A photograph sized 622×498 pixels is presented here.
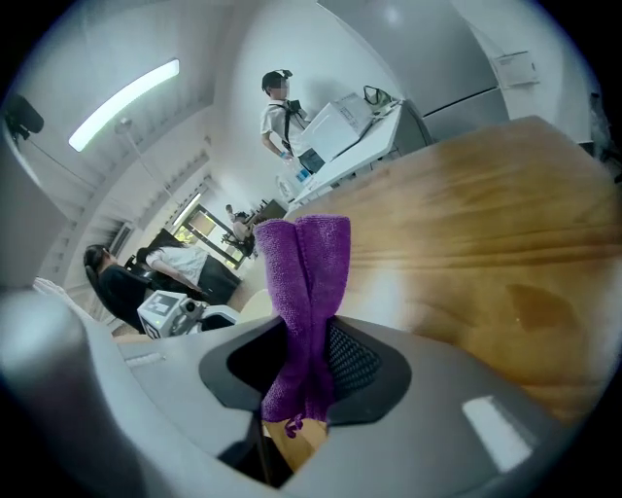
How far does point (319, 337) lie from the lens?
3.52 inches

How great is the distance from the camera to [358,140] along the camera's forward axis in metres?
0.69

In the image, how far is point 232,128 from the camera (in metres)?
2.01

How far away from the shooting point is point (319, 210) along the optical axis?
515 millimetres

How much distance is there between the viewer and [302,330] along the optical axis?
8.7 cm

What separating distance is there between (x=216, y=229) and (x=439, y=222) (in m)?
5.03

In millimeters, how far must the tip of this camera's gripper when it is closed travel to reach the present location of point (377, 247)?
163

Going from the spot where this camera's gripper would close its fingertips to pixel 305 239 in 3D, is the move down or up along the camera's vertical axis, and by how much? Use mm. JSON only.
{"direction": "up", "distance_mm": 57}

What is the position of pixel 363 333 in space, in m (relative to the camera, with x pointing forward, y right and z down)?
(0.067, 0.028, 0.046)

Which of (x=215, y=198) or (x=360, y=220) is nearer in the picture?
(x=360, y=220)

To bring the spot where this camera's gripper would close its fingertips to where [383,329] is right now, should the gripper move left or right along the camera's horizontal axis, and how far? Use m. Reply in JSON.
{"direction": "right", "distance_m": 0.048}

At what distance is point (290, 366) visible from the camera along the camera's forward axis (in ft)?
0.28

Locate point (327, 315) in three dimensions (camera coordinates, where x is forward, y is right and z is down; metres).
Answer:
(0.091, 0.012, 0.047)

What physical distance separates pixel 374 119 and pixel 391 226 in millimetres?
1079

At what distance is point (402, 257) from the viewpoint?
0.559 ft

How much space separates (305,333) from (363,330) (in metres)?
0.04

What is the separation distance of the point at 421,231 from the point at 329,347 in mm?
182

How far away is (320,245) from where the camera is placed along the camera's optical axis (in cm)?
9.4

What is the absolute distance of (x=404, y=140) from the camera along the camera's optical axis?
37.79 inches

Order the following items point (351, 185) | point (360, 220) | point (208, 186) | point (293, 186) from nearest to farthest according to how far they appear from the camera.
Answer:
point (360, 220) → point (351, 185) → point (293, 186) → point (208, 186)

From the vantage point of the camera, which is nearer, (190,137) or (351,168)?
(351,168)

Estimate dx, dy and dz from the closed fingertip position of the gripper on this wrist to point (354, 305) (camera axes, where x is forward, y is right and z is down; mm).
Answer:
(74, 66, 27)

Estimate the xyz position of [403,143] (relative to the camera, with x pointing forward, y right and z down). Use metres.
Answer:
(0.989, 0.819, -0.882)

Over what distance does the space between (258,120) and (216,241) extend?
366.4cm

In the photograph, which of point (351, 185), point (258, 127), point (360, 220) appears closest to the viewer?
point (360, 220)

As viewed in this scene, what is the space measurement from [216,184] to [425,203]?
17.387 feet

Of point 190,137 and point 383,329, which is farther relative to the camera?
point 190,137
